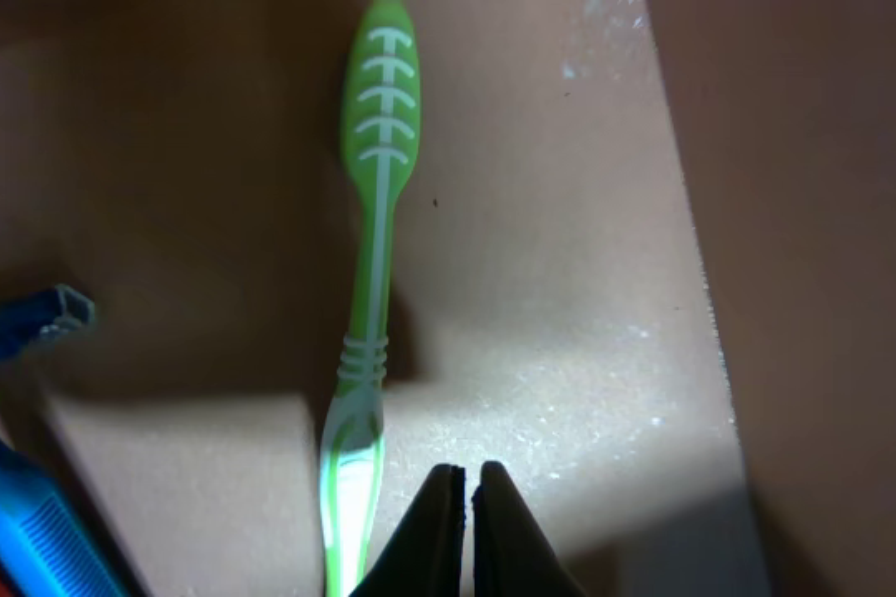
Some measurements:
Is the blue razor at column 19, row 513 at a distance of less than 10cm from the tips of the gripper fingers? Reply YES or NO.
YES
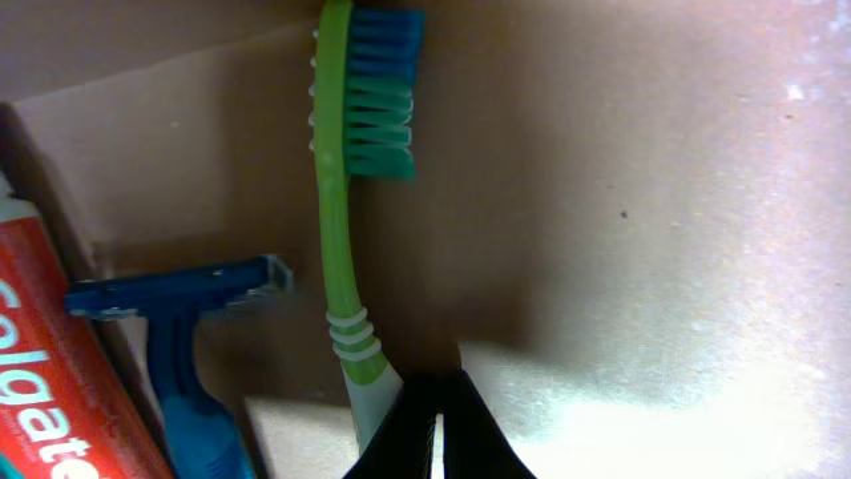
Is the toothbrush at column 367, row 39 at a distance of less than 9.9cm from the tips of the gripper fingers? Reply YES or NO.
YES
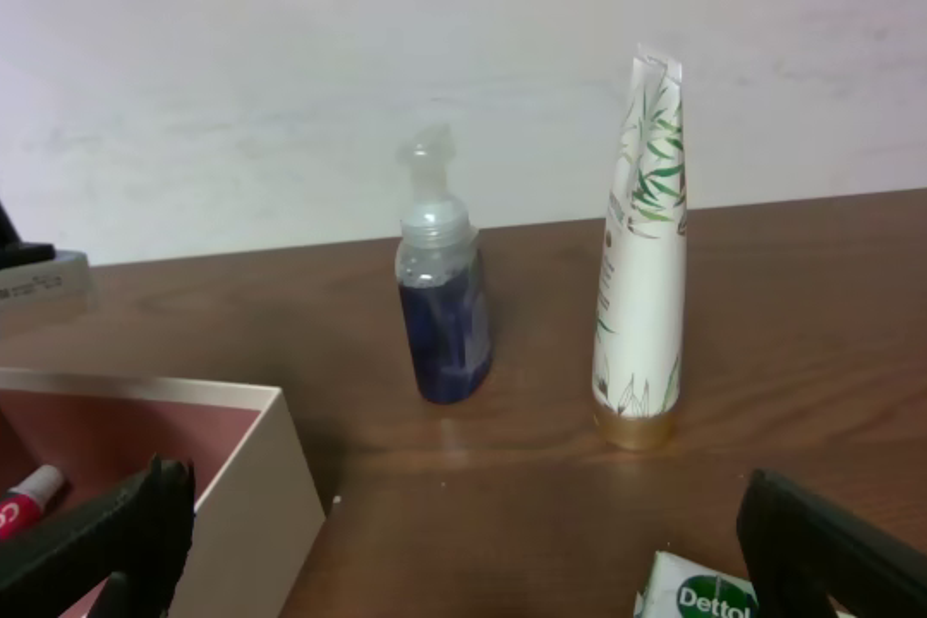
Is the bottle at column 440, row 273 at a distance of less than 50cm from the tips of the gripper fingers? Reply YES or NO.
YES
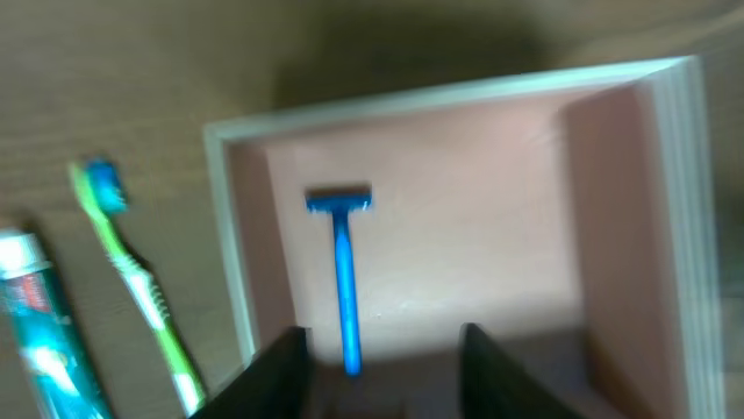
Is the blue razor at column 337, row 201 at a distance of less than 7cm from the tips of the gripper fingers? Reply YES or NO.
NO
